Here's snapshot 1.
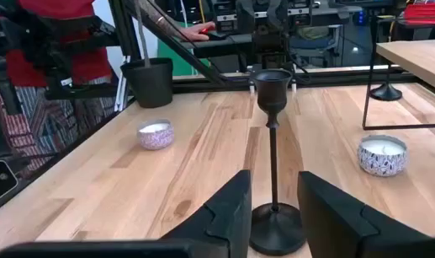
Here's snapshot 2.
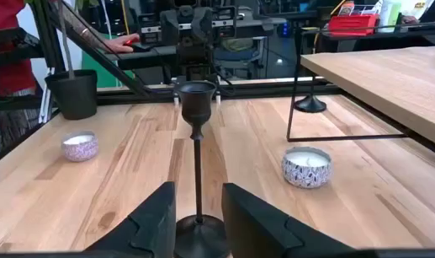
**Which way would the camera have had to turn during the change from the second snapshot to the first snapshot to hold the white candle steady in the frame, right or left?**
right

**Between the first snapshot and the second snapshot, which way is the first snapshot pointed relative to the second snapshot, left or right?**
left

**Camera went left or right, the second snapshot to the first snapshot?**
left

